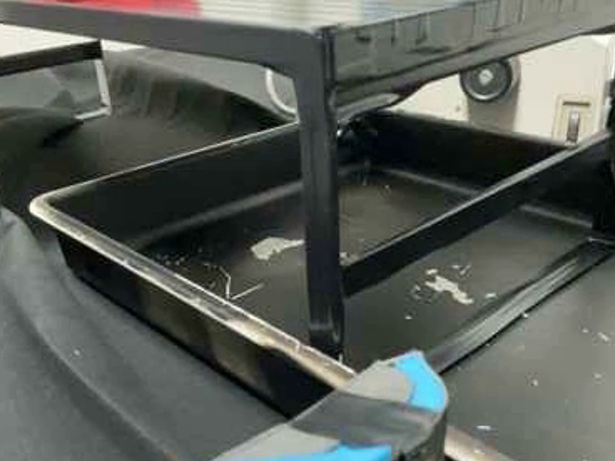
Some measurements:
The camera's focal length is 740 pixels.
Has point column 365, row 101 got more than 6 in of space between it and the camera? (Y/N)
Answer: Y
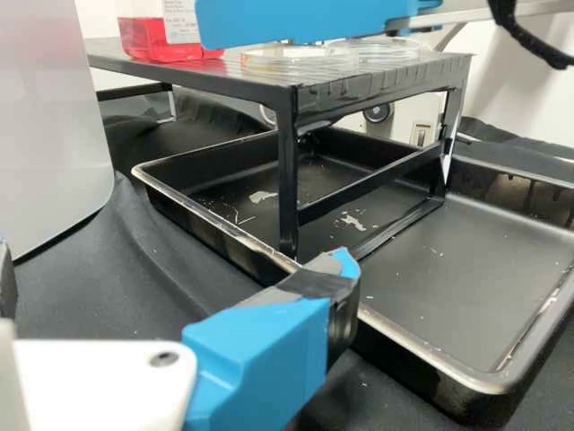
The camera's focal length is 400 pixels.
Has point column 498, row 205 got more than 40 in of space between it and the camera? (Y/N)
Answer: N
